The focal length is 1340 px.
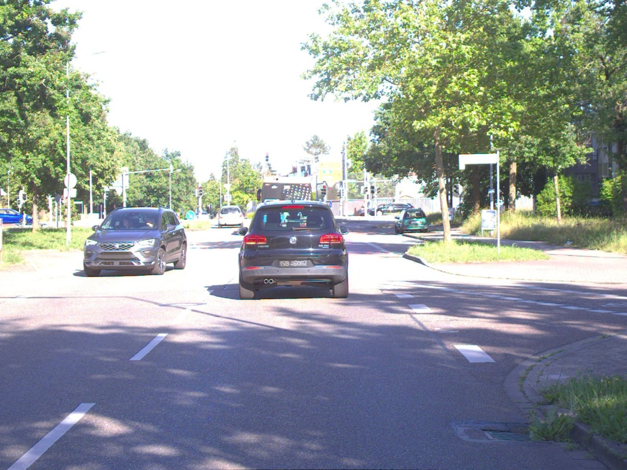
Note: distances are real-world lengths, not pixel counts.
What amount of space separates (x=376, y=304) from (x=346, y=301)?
831 millimetres

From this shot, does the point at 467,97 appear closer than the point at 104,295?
No

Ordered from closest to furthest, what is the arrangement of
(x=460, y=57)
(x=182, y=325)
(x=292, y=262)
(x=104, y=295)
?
(x=182, y=325), (x=292, y=262), (x=104, y=295), (x=460, y=57)

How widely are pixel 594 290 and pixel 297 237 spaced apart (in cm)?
623

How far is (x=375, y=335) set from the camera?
1640 centimetres

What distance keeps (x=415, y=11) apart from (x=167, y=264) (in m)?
13.5

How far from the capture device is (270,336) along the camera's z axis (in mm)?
16202

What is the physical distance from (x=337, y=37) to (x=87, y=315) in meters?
22.0

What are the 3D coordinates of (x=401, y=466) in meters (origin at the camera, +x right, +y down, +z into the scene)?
(0.54, 1.41, 8.23)

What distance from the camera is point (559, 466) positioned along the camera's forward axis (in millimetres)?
8253

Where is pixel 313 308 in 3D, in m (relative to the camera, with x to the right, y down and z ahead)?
(0.00, 1.14, 20.88)

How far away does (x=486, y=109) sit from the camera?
126 feet

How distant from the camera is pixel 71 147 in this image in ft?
208

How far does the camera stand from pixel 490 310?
19.8 m

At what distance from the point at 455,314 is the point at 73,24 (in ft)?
90.5

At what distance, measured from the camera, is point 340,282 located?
2153 cm

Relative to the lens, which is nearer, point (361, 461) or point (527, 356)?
point (361, 461)

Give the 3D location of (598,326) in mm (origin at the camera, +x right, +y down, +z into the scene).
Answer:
(3646, 1160, 17187)

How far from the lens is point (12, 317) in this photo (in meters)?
20.1

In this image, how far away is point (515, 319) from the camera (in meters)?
18.4

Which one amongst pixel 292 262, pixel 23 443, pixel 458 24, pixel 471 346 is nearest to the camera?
pixel 23 443

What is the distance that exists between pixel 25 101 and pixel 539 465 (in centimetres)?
4536
